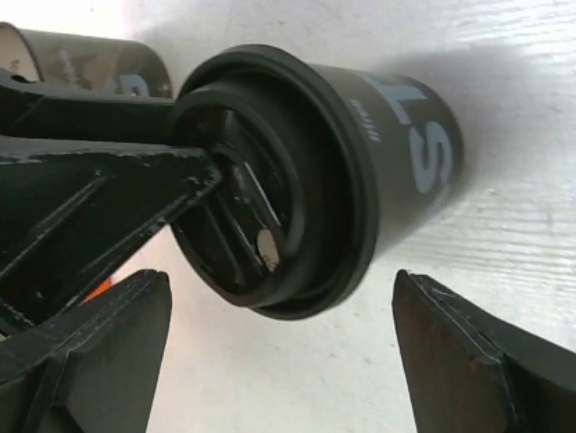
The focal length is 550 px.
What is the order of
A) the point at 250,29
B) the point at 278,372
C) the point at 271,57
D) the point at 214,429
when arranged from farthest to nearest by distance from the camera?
the point at 214,429 > the point at 278,372 > the point at 250,29 > the point at 271,57

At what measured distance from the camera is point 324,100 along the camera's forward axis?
151 millimetres

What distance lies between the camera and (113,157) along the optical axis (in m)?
0.17

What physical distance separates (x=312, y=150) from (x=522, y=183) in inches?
4.19

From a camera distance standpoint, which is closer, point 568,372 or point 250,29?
point 568,372

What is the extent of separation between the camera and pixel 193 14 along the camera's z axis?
32.3 centimetres

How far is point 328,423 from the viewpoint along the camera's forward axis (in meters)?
0.32

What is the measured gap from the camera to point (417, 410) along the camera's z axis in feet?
0.42

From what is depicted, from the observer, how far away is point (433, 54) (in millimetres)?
226

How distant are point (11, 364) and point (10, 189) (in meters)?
0.10

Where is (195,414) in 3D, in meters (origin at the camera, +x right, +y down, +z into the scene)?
(-0.072, 0.152, 0.426)

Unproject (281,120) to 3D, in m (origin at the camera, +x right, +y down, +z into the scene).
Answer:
(-0.002, -0.026, 0.149)

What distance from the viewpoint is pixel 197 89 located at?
0.17m

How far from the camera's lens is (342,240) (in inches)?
6.22

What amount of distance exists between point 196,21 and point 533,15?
19.7cm

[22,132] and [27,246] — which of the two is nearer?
[27,246]

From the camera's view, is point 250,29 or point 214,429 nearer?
point 250,29

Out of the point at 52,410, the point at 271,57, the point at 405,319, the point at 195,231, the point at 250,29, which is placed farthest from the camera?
the point at 250,29

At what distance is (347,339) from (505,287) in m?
0.10

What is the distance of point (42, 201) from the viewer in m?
0.17

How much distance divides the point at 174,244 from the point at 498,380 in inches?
13.07

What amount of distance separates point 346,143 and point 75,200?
0.283 feet

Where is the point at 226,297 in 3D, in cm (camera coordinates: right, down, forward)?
(-1.9, 2.6, 17.5)
